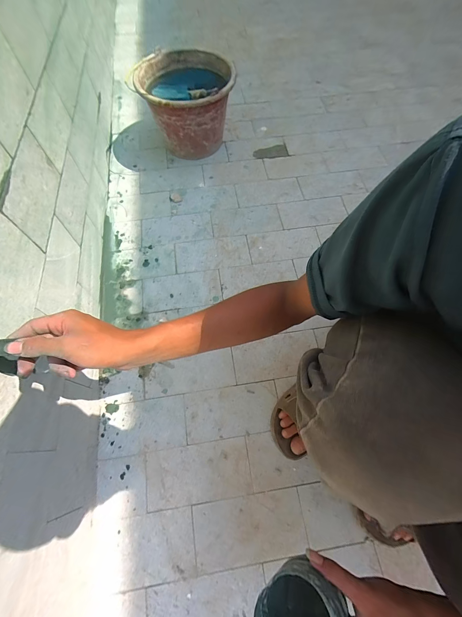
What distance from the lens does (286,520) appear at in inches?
18.84

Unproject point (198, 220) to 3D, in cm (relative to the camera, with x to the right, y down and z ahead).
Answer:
(-9.3, -25.0, 75.1)

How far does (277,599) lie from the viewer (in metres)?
0.32

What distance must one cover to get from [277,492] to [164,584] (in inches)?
9.39

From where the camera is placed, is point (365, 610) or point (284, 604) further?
point (284, 604)

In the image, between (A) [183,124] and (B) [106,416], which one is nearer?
(B) [106,416]

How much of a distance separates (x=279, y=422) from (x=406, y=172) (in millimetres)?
476

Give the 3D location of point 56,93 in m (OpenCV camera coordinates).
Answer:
(-0.373, -0.459, 0.561)

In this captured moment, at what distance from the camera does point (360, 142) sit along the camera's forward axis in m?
0.86

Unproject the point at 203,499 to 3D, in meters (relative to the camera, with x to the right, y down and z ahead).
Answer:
(-0.051, 0.357, 0.492)

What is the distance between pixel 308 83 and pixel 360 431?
1.23 metres

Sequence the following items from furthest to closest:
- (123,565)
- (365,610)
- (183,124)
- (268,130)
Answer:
(268,130)
(183,124)
(123,565)
(365,610)

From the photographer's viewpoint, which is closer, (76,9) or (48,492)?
(48,492)

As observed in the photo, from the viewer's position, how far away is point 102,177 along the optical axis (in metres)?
0.75

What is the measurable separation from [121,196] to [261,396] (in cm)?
69.5

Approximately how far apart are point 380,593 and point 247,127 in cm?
111.6

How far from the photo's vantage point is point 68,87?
2.057 feet

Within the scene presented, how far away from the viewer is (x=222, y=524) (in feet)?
1.56

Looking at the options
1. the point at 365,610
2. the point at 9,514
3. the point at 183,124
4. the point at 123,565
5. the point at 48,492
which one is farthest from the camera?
the point at 183,124

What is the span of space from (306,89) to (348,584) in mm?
1302

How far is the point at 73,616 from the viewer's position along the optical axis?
0.39 meters

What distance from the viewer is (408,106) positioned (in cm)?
95.4

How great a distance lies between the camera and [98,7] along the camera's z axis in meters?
0.95
